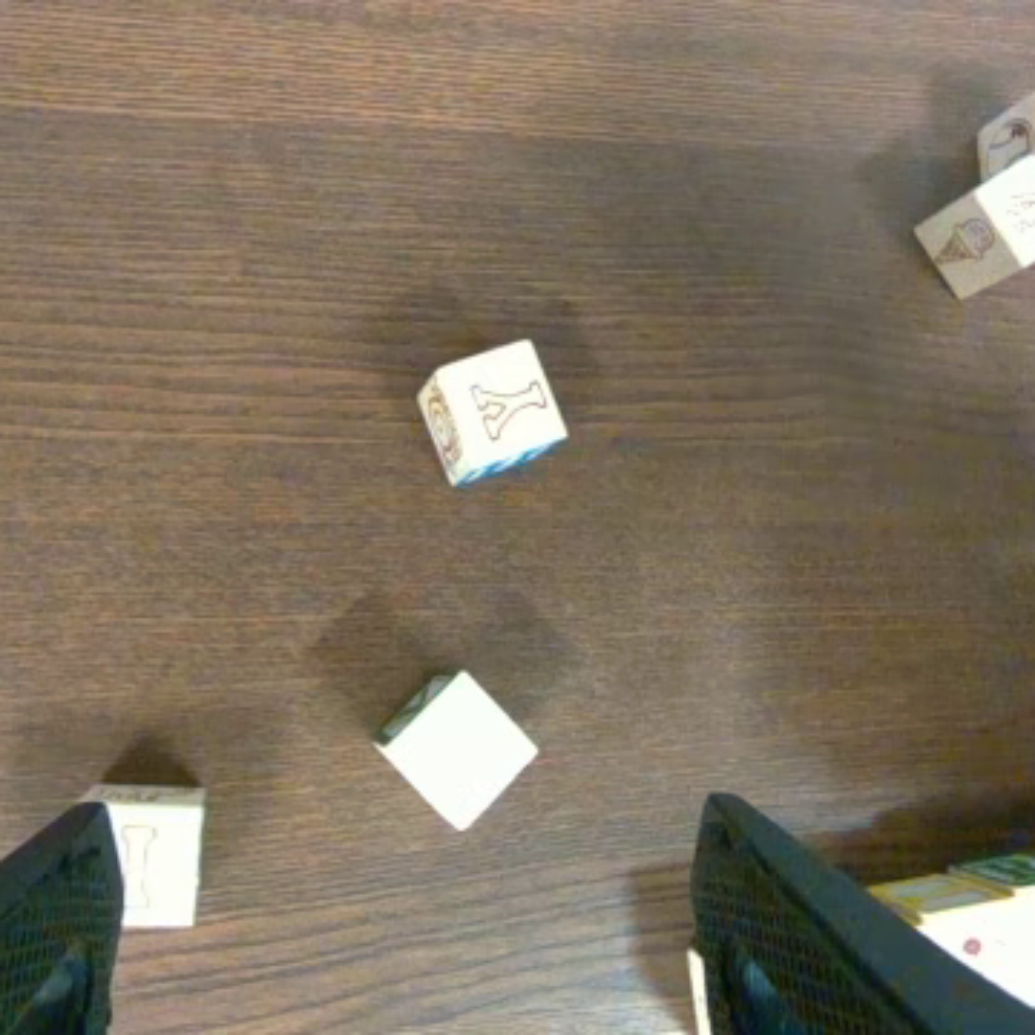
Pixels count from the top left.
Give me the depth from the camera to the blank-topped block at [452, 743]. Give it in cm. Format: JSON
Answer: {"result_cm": 24.6}
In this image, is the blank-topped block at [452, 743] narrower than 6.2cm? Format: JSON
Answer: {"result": true}
